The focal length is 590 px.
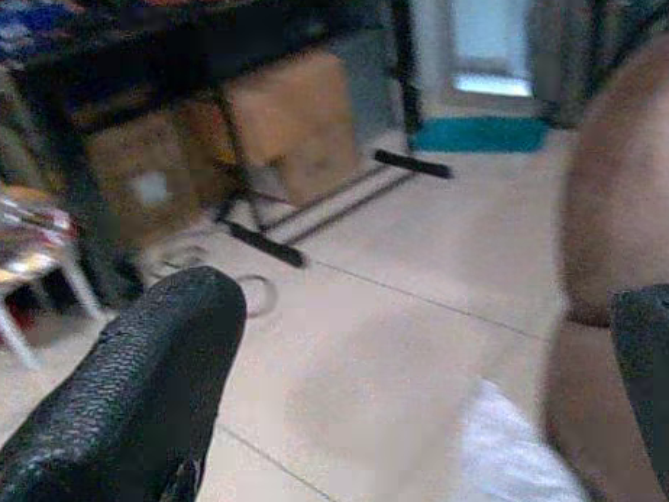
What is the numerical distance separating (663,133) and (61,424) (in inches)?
29.22

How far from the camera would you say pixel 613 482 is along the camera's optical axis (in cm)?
56.9

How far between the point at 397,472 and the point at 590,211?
602 millimetres

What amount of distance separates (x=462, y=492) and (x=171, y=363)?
62.3 cm

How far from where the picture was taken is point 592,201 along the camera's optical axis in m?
0.672

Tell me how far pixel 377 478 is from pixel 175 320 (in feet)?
3.424

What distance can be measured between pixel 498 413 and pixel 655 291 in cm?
62.1

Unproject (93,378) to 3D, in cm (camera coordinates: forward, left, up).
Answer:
(6.8, 2.6, -1.4)

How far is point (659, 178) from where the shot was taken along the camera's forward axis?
66.0 cm

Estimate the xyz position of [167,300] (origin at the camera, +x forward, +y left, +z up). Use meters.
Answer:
(0.081, 0.022, -0.007)

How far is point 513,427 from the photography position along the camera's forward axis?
65.1cm

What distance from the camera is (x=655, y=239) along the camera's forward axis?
2.208 feet

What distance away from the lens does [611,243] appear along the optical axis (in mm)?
670

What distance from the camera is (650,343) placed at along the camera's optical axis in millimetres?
87

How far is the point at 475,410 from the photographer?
0.688 meters

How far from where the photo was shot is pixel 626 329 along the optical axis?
97mm

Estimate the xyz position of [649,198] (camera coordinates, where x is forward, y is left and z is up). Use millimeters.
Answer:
(661, -364, 60)
